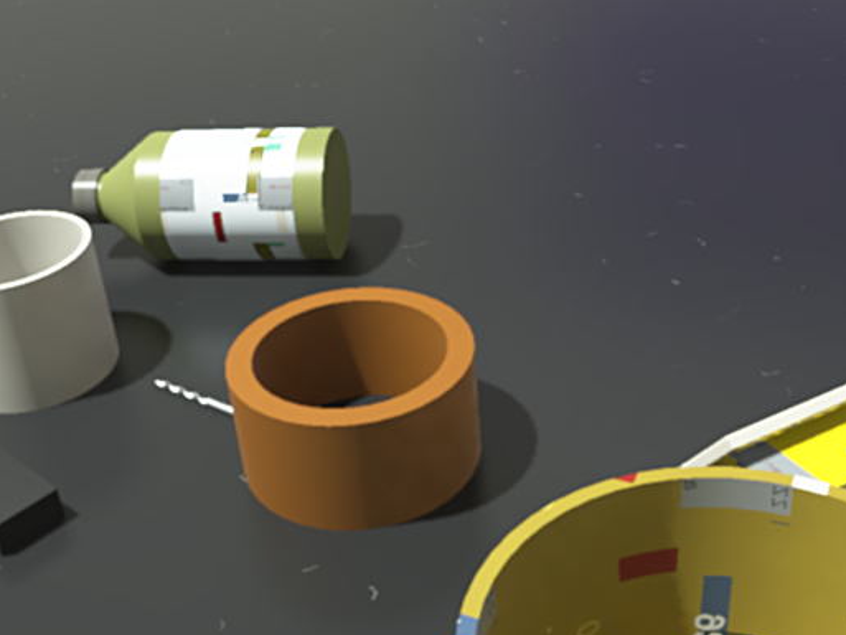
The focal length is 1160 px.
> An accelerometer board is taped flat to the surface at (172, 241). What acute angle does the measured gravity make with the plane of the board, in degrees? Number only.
19
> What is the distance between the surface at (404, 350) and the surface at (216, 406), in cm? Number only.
8.6
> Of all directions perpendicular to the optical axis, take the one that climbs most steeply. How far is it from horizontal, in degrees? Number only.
59
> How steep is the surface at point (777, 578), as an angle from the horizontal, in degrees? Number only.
84
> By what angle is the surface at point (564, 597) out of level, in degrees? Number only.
84
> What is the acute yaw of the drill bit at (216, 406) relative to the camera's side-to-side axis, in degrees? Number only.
35
